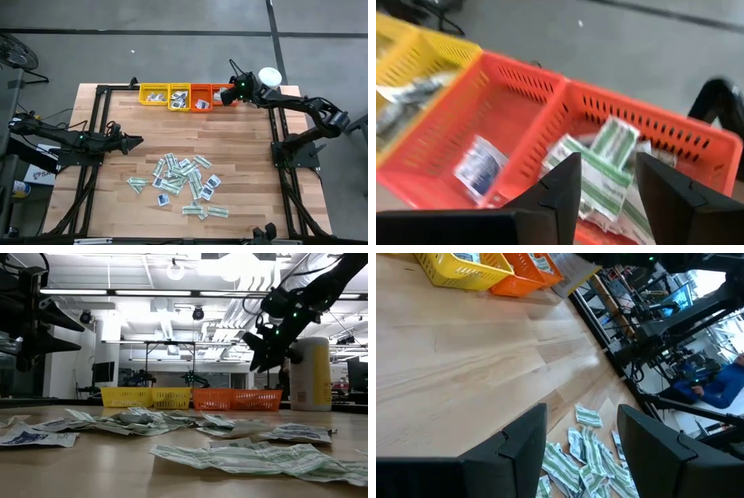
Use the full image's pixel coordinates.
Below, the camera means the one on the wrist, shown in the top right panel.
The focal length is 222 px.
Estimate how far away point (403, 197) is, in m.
0.171
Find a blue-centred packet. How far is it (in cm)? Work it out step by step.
Location: (478, 163)
Edge pixels: (466, 187), (493, 146)
Apparent size = sqrt((493 - 466)**2 + (187 - 146)**2) = 49 px
Actual size ~ 4.8 cm
Distance = focal length * actual size / apparent size = 222 * 4.8 / 49 = 21.7 cm
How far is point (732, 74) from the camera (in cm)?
125.5
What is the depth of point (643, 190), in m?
0.093
